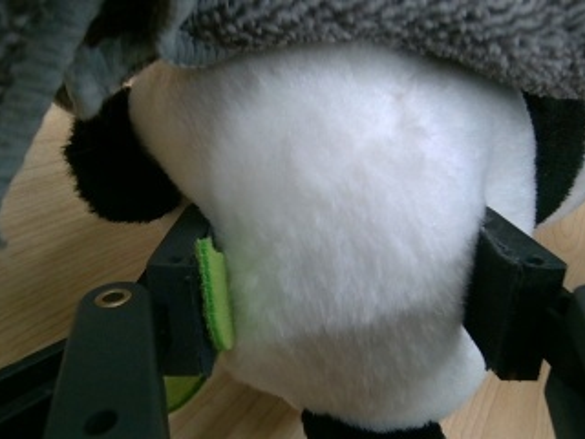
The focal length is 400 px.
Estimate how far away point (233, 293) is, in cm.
8.8
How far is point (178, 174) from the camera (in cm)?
9.6
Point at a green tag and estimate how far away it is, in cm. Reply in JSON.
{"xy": [214, 291], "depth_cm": 8.3}
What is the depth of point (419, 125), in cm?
9.5
